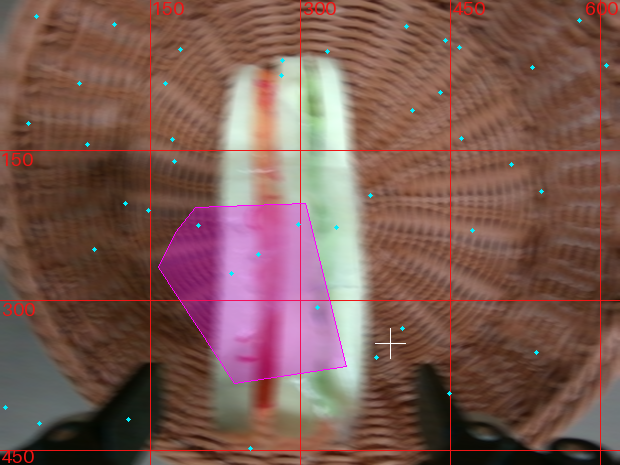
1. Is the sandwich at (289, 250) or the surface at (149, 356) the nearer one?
sandwich at (289, 250)
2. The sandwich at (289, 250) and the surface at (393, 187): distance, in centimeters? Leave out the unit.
9.2
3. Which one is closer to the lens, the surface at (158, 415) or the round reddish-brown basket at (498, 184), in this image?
surface at (158, 415)
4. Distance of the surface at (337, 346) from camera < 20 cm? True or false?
True.
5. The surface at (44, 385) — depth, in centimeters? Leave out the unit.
27.7
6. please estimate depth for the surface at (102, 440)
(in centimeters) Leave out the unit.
11.2
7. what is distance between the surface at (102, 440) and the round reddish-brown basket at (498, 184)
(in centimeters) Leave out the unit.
18.9
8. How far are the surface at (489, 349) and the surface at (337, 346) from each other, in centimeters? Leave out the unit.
11.7
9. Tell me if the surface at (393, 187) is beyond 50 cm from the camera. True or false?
False.
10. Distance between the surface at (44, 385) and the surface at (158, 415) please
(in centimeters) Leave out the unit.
18.0
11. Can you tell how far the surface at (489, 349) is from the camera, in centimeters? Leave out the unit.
21.3
